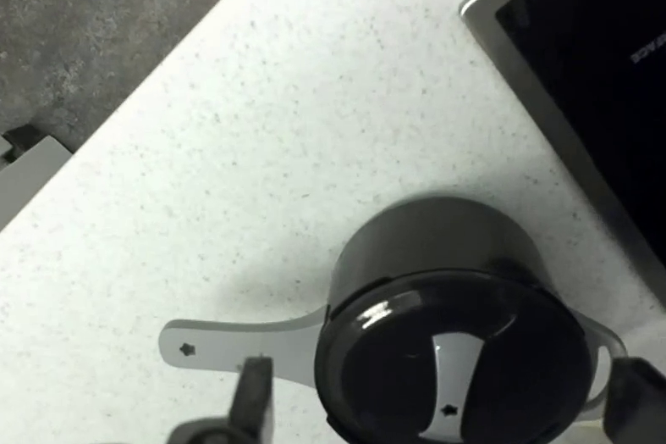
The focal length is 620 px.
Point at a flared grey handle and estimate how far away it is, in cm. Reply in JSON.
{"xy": [602, 338], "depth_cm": 25.4}
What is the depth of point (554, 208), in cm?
30.1
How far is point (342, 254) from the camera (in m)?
0.31
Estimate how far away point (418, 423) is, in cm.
26.6
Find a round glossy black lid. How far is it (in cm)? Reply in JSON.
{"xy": [455, 363], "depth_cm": 23.9}
